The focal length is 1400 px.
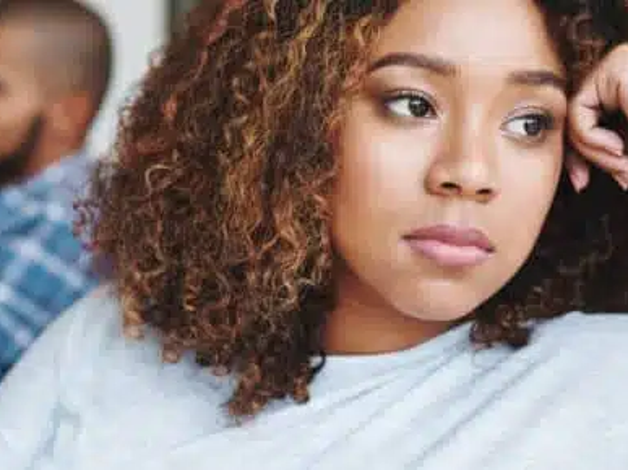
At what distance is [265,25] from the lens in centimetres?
103

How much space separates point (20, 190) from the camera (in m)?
1.75

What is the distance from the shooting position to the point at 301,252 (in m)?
1.02

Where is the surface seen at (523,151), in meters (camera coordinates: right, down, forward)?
(0.15, -0.06, 0.99)

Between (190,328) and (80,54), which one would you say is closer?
(190,328)

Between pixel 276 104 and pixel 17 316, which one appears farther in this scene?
pixel 17 316

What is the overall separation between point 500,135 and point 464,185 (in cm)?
7

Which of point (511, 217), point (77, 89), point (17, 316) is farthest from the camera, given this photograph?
point (77, 89)

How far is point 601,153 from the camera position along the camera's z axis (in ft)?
3.37

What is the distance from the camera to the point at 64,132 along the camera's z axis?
6.27ft

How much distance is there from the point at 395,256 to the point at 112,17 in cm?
287

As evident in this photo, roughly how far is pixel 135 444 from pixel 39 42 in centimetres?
96

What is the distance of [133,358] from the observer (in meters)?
1.12

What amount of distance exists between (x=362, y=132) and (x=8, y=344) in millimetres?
759

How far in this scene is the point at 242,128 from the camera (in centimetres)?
102

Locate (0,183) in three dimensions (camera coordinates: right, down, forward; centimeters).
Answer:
(-42, -7, 186)

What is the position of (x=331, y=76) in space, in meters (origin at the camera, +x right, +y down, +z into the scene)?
(0.01, -0.11, 0.99)

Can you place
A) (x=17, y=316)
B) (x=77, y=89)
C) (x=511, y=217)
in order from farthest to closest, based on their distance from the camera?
(x=77, y=89) → (x=17, y=316) → (x=511, y=217)

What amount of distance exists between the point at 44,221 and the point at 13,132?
0.22 m

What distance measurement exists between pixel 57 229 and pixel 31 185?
0.10 metres

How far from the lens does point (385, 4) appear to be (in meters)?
0.99

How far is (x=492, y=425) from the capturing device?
3.25 ft

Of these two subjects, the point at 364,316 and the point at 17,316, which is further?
the point at 17,316
